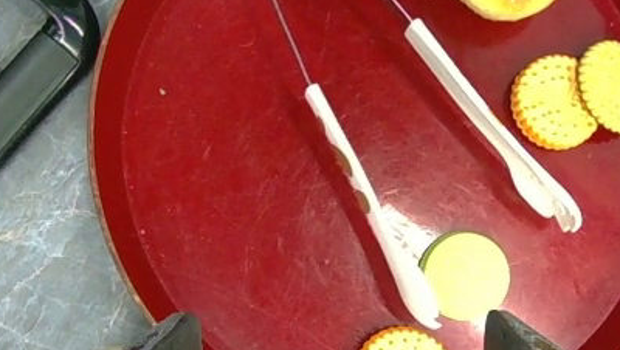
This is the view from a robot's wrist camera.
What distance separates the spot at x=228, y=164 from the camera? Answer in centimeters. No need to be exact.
Around 34 centimeters.
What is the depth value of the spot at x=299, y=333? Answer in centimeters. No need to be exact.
About 33 centimeters from the camera.
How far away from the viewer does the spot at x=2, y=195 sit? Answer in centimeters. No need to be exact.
33 centimeters, roughly.
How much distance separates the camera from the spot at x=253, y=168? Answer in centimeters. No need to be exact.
It's roughly 34 centimeters from the lens.
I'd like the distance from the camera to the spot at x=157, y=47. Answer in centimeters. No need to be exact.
About 34 centimeters from the camera.
